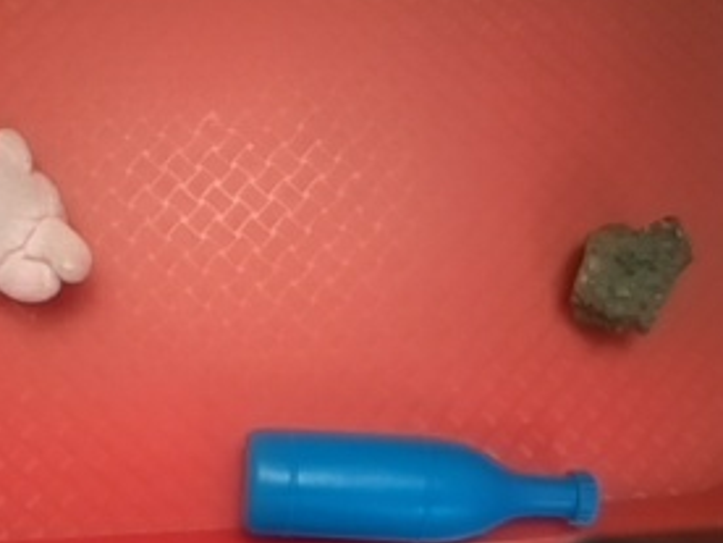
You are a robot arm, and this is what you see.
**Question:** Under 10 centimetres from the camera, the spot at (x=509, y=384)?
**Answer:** no

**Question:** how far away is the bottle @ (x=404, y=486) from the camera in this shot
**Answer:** 26.2 centimetres

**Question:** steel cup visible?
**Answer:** no

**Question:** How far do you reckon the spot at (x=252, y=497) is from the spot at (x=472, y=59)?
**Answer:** 16.6 centimetres

